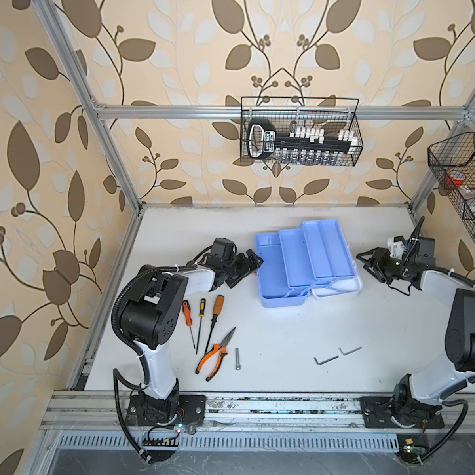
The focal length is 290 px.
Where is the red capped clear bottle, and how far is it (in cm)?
(456, 180), 82.1 cm
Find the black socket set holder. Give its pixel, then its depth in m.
(301, 145), 0.852 m
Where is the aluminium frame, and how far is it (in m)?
(465, 115), 0.927 m
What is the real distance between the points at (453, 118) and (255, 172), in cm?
68.2
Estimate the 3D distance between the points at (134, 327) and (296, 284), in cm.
50.7
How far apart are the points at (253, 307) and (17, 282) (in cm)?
61.9
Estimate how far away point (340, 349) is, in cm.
85.8
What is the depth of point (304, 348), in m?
0.863
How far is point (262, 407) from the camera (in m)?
0.772
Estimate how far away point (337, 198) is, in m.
1.241
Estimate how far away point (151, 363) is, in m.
0.569
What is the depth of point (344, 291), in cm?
91.0
